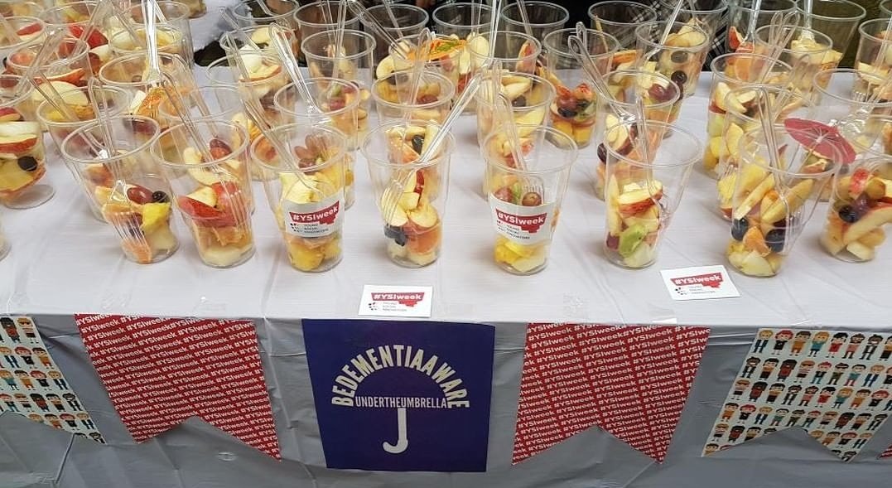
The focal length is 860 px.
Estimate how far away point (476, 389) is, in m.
0.883
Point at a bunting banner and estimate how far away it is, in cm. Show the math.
Location: (182, 374)
Edge pixels: (80, 335), (271, 409)
Size in the image = sqrt((271 - 80)**2 + (409 - 335)**2) = 205 px
Actual size ~ 20.9 cm
Depth = focal length * actual size / size in the image = 860 * 20.9 / 205 = 87.7 cm
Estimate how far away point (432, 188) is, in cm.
85.3
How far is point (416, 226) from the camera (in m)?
0.842
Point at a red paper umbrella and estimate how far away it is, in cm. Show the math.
Location: (820, 138)
Edge pixels: (783, 121), (856, 155)
Size in the image = sqrt((856 - 783)**2 + (155 - 121)**2) = 81 px
Actual size ~ 8.1 cm
Depth = focal length * actual size / size in the image = 860 * 8.1 / 81 = 86.0 cm
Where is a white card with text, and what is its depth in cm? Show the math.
Location: (699, 282)
Edge pixels: (662, 280), (736, 287)
Size in the image = sqrt((736 - 662)**2 + (287 - 280)**2) = 74 px
Actual size ~ 7.3 cm
Depth = focal length * actual size / size in the image = 860 * 7.3 / 74 = 84.8 cm
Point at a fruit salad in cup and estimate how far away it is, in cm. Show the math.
Location: (412, 198)
Edge pixels: (412, 125), (413, 266)
Size in the image = sqrt((413 - 412)**2 + (266 - 125)**2) = 141 px
Actual size ~ 14.0 cm
Depth = focal length * actual size / size in the image = 860 * 14.0 / 141 = 85.4 cm
